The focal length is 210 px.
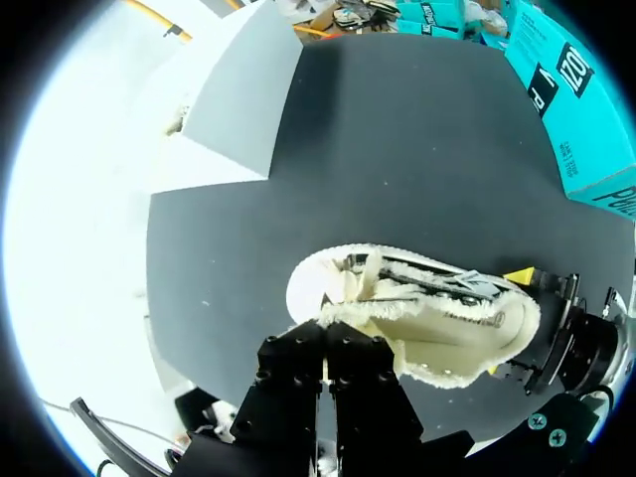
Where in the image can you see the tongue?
[371,270]

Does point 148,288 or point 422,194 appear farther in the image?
point 148,288

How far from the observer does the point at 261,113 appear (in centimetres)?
21.6

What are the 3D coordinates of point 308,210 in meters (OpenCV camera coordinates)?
(-0.018, -0.040, 0.241)

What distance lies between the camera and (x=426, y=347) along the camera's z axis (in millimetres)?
168

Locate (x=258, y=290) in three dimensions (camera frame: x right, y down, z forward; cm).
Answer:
(-8.4, 5.9, 25.8)

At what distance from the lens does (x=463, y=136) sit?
186mm

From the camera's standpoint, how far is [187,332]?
31.2 centimetres

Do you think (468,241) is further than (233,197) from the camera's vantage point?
No

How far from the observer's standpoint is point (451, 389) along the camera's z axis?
175mm

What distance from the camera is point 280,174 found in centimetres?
25.5

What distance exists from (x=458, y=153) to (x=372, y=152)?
0.10 m

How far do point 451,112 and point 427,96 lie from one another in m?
0.04

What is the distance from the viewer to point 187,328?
311 mm

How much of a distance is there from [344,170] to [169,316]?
1.416 feet

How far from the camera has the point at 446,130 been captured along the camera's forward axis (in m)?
0.19

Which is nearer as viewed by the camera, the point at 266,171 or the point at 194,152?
the point at 194,152

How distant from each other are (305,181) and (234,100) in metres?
0.13
